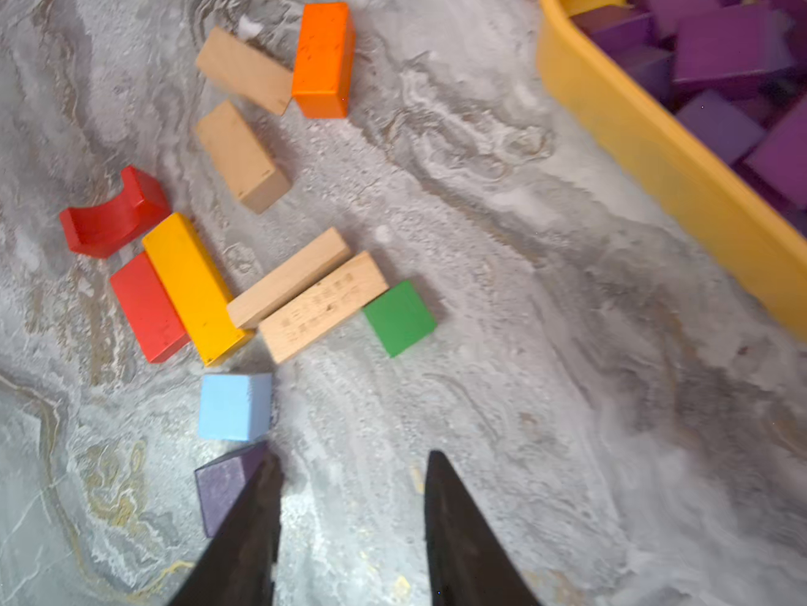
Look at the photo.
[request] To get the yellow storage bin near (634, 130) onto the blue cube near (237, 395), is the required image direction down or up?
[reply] down
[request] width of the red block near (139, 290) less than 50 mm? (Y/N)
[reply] Y
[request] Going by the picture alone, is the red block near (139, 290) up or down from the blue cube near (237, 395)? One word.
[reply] up
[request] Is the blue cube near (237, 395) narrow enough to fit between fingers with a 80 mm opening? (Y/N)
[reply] Y
